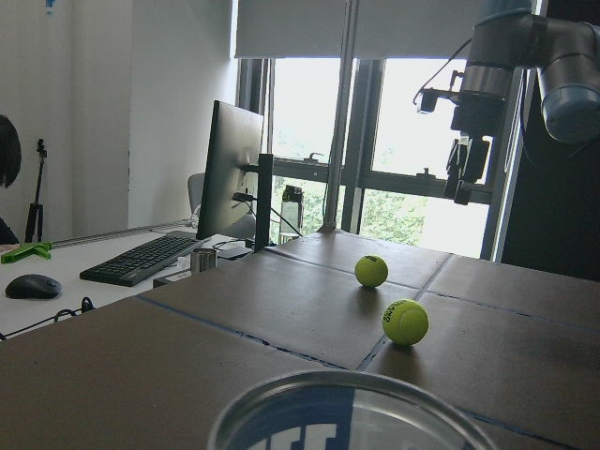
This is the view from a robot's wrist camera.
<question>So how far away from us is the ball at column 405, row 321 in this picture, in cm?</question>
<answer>62.6 cm</answer>
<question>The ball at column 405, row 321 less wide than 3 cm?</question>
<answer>no</answer>
